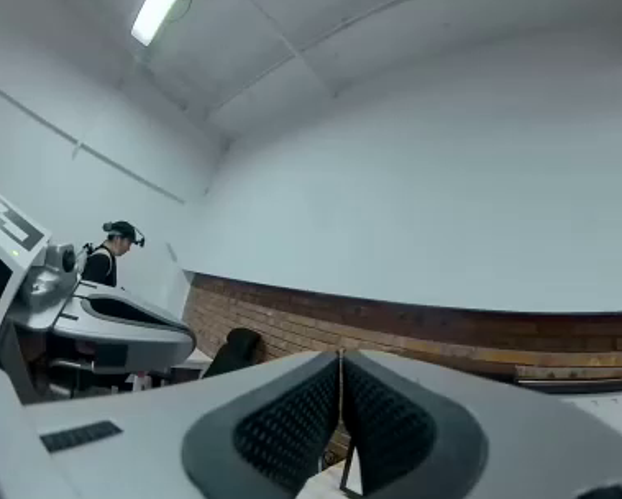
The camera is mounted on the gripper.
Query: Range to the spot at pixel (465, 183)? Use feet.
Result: 3.1 ft
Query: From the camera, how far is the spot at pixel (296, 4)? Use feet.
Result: 4.1 ft
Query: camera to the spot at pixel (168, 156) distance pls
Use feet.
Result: 8.2 ft
